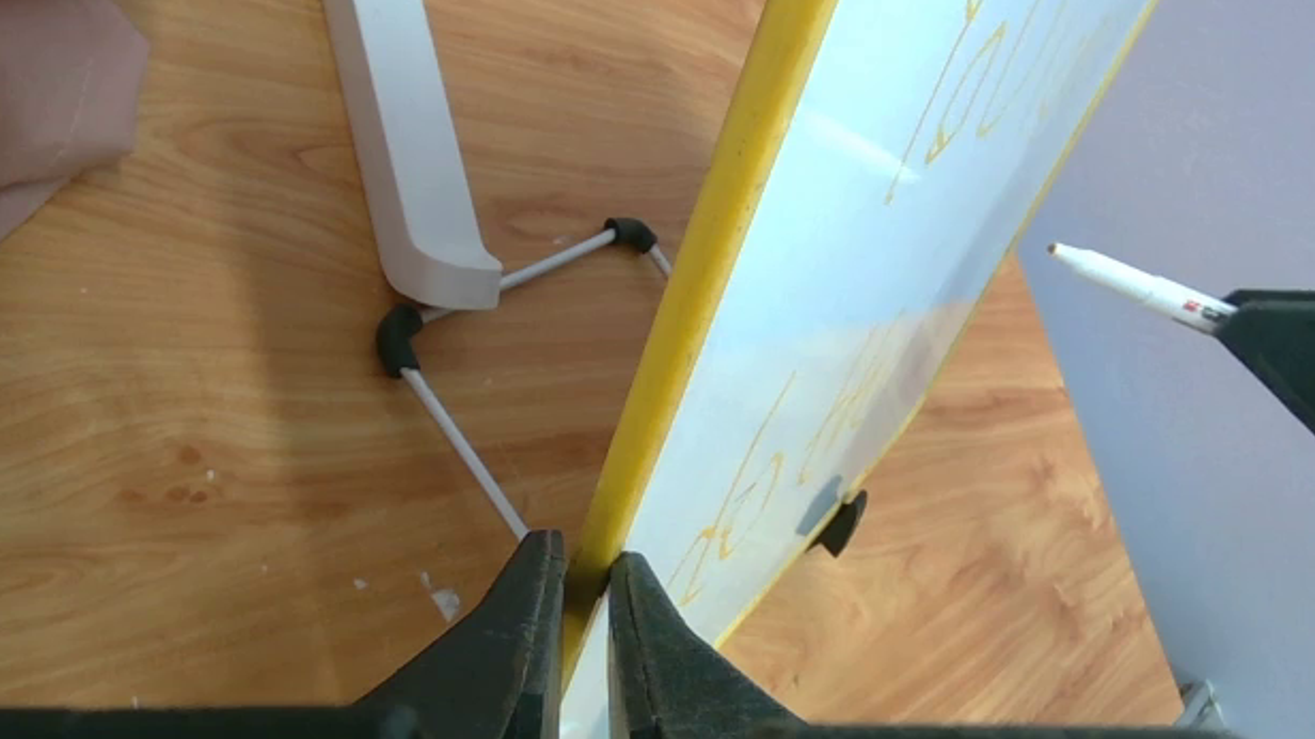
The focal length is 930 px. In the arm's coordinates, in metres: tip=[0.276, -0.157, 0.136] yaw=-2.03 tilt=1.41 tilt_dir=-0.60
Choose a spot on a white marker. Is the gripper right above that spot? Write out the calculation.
White marker: pixel (1181, 302)
Where the gripper would land: (268, 691)
Offset right in the picture ≈ 0.174 m
Offset up in the picture ≈ 0.109 m
Picture right, in the arm's axes = (cos(yaw), sin(yaw)) = (cos(-2.03), sin(-2.03)) = (-0.443, -0.896)
Picture up, in the arm's axes = (-sin(yaw), cos(yaw)) = (0.896, -0.443)
Move = offset right × picture right + offset up × picture up = 0.174 × (-0.443, -0.896) + 0.109 × (0.896, -0.443) = (0.021, -0.204) m
Goal = tip + move = (0.276, -0.157) + (0.021, -0.204) = (0.297, -0.361) m
Distance to move = √(0.021² + (-0.204)²) = 0.205 m
Lined up (within 0.02 m)? 0.205 ≥ 0.02, so no
